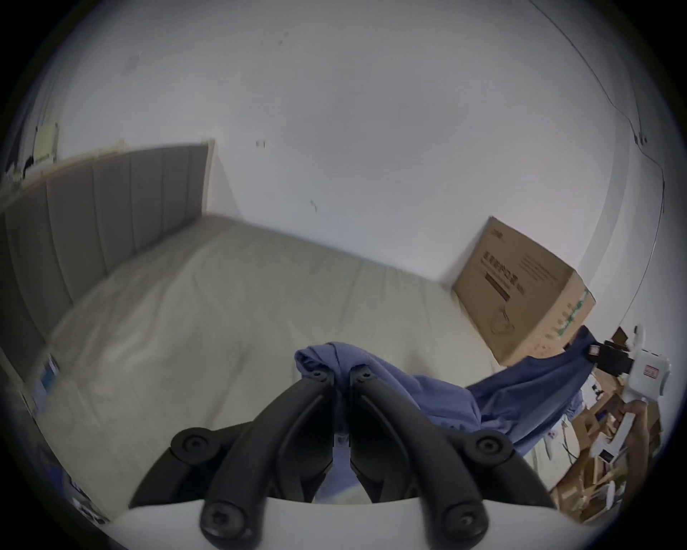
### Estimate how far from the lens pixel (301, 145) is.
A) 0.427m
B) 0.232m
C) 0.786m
C)

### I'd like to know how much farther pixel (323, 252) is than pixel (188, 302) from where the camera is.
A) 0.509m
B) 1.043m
A)

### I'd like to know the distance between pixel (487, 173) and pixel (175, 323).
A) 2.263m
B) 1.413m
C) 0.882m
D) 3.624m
B)

